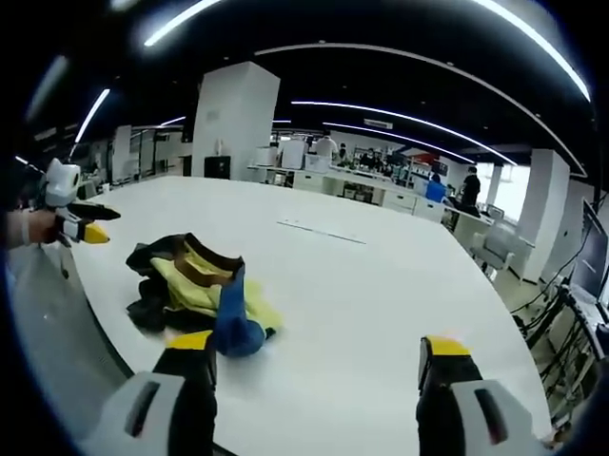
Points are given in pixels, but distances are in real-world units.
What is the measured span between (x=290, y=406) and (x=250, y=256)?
323mm

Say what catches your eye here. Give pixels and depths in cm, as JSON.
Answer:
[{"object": "garment", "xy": [194, 289], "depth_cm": 22.3}, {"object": "thin pale strip", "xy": [319, 232], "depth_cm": 60.7}]

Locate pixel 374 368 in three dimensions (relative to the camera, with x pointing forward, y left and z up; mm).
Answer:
(218, -78, -163)

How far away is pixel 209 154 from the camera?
8.683 ft

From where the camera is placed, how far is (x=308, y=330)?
27.0cm

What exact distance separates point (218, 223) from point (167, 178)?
1286mm

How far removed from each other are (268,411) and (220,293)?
148mm

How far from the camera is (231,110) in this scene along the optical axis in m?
2.390

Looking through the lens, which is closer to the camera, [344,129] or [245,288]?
[245,288]

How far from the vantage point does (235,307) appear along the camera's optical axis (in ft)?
0.616

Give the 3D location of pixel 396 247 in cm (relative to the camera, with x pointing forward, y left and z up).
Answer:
(57.5, -24.7, -1.2)

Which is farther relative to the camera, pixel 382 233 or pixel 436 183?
pixel 436 183

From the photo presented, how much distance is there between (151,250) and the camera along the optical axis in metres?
0.234

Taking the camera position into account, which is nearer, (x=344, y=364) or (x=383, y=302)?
(x=344, y=364)

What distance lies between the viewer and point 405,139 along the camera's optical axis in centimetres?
518.0

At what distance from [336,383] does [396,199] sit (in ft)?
7.822

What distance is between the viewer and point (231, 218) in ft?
2.010

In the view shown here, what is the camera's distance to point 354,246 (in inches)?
21.50
